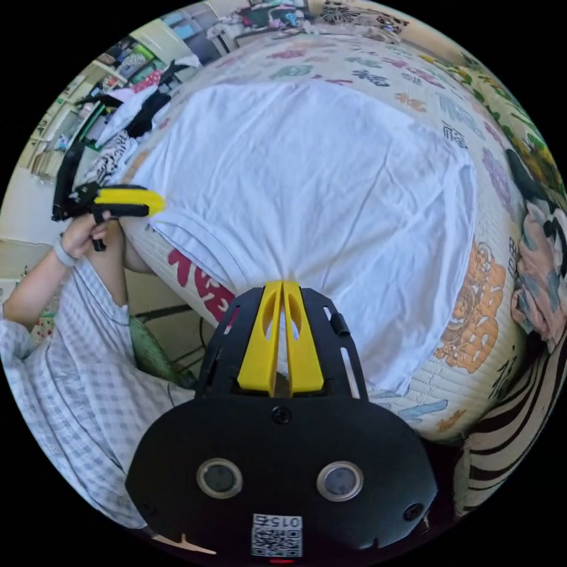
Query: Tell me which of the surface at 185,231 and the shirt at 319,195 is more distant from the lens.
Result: the surface at 185,231
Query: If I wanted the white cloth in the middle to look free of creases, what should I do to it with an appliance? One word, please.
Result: Iron
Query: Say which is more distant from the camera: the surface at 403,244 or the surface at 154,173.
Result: the surface at 154,173
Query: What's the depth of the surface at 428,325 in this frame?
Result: 13.1cm
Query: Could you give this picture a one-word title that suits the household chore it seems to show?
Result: Laundry
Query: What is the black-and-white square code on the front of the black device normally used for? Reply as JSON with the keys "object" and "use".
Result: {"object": "QR code", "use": "being scanned to read stored information"}
